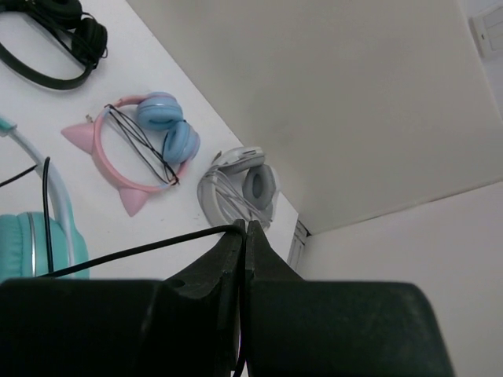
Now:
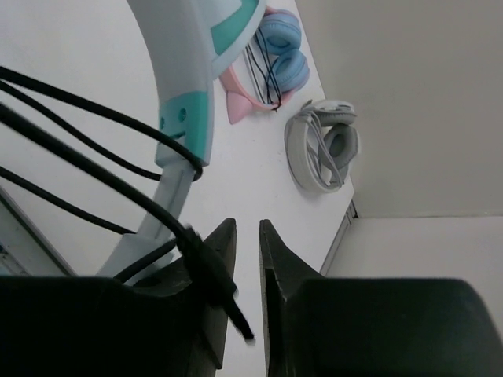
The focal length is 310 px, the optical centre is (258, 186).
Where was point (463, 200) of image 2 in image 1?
[393, 197]
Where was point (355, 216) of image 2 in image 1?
[308, 234]
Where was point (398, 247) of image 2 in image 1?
[348, 258]
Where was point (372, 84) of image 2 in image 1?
[273, 119]
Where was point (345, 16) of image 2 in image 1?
[227, 68]
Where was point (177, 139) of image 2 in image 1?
moved
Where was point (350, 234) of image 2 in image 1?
[306, 254]
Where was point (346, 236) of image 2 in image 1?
[303, 257]
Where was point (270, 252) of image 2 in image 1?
on the gripper
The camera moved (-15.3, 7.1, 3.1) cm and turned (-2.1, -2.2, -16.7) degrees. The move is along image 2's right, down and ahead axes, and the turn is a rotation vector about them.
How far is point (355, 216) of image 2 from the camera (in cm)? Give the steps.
Match in image 1: (308, 234)
Lens distortion: small
Without the rotation = (308, 234) rotated by (2.1, 2.2, 16.7) degrees = (305, 237)
Shift in x = 305 - 355 = -50 px
Pixels from centre = 305 - 258 = 47 px
Depth = (focal length · move right - pixels from centre · move ahead) / shift = (310 · (-15.3) - 47 · 3.1) / (-50) = (-4743 - 145.7) / (-50) = -4888.7 / (-50) = 97.8 cm
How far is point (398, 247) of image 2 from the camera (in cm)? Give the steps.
Match in image 1: (348, 258)
Lens distortion: small
Without the rotation = (348, 258) rotated by (2.1, 2.2, 16.7) degrees = (337, 271)
Shift in x = 337 - 398 = -61 px
Pixels from centre = 337 - 258 = 79 px
Depth = (focal length · move right - pixels from centre · move ahead) / shift = (310 · (-15.3) - 79 · 3.1) / (-61) = (-4743 - 244.9) / (-61) = -4987.9 / (-61) = 81.8 cm
